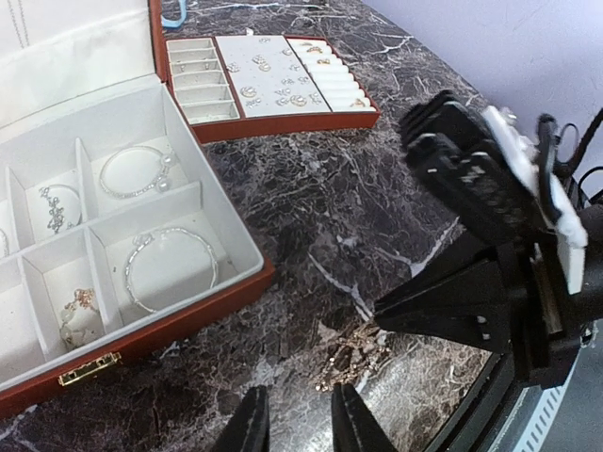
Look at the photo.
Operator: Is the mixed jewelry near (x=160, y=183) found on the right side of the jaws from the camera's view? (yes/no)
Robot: No.
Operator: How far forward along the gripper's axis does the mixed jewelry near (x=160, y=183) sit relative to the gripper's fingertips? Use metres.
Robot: Approximately 0.172 metres.
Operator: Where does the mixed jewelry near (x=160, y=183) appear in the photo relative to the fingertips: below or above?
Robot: Above.
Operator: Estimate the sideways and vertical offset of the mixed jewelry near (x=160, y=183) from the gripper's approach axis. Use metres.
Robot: Left by 0.109 metres and up by 0.021 metres.
